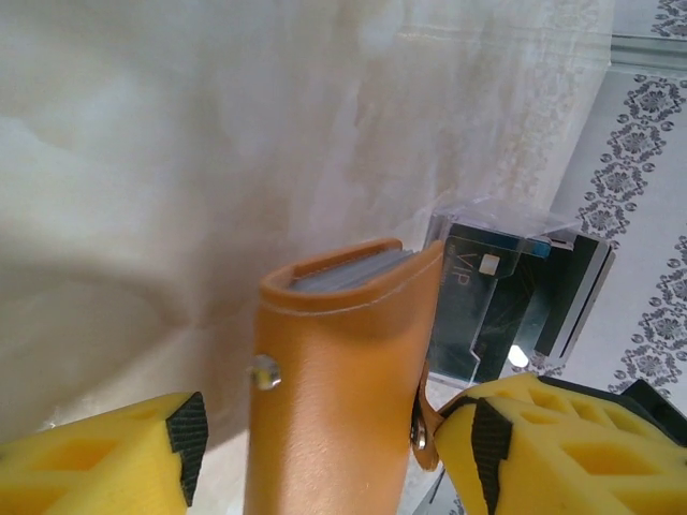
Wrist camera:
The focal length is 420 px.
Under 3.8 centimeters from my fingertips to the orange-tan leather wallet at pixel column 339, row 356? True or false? True
